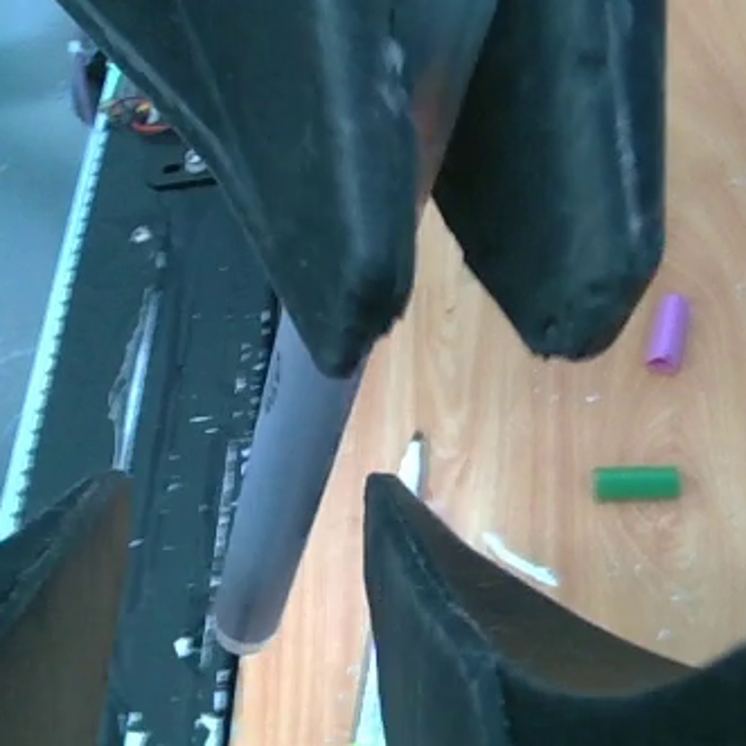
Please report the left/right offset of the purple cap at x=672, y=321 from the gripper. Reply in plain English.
The lateral shift required before the jaws line up with the purple cap at x=672, y=321 is 163 mm right.
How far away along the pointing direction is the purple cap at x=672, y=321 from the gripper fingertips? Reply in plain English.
The forward distance from the fingertips along the approach axis to the purple cap at x=672, y=321 is 164 mm.
